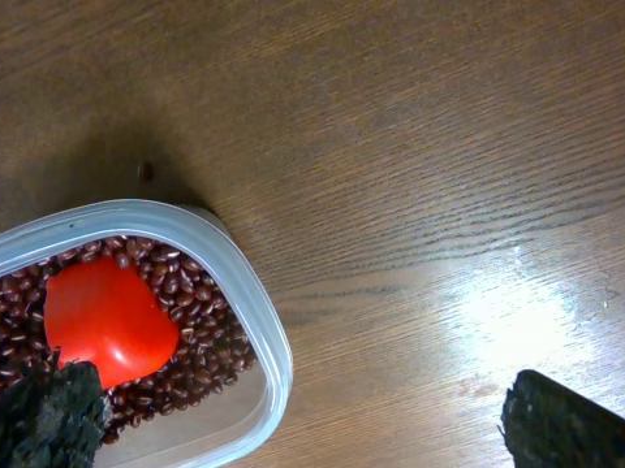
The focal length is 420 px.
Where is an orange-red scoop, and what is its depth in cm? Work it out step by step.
Location: (110, 326)
Endpoints: (64, 269), (141, 376)
Apparent span = √((141 − 64)² + (376 − 269)²) = 132 px
Physical span ≈ 5.5 cm
Depth = focal length × physical span ÷ apparent span = 420 × 5.5 ÷ 132 = 17.5 cm
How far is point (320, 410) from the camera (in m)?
0.261
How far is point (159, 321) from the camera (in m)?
0.183
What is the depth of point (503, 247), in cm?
22.4
